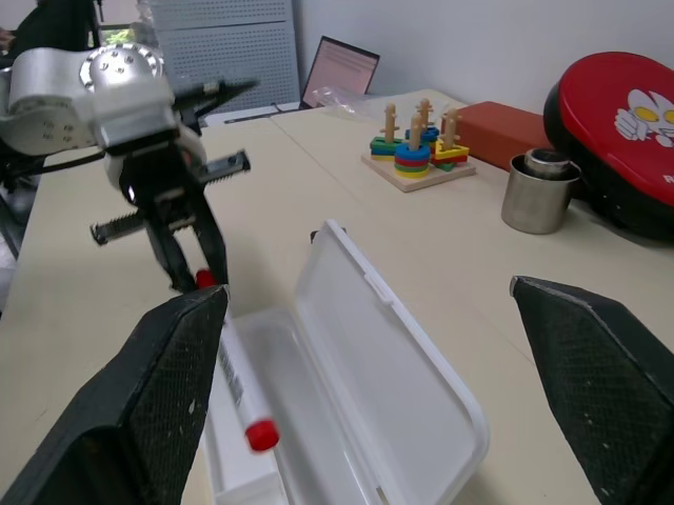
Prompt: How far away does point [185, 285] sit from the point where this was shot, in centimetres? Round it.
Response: 29 cm

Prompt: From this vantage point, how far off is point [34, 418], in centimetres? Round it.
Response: 29 cm

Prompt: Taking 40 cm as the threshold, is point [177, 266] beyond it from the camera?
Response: no

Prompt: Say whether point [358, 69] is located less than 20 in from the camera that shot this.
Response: no

